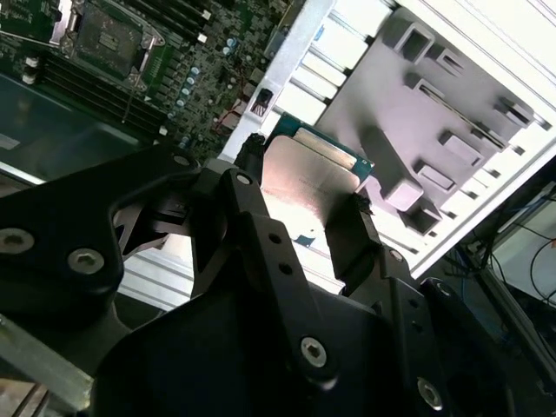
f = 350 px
the spot at pixel (180, 106) distance from viewpoint = 39.7 centimeters
the spot at pixel (42, 351) observed depth = 5.7 centimeters
the spot at pixel (43, 175) ↔ the spot at pixel (180, 106) distance = 16.5 centimeters
